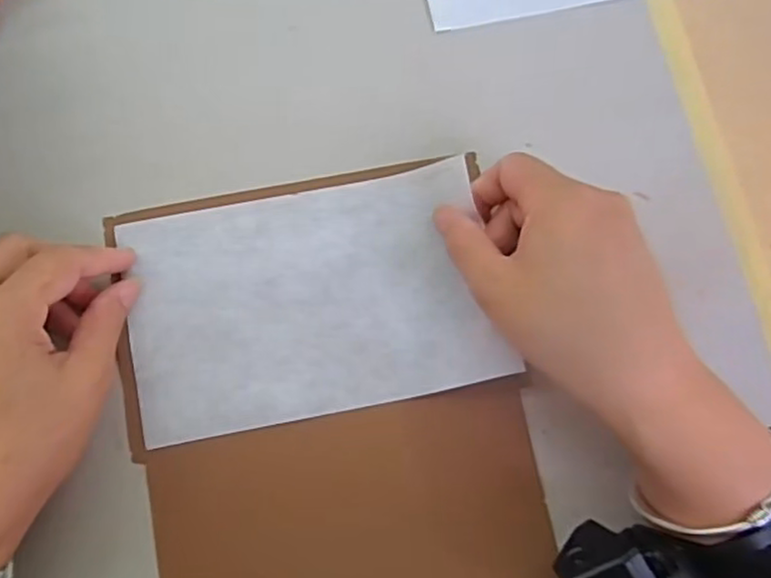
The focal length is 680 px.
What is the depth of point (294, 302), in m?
0.320
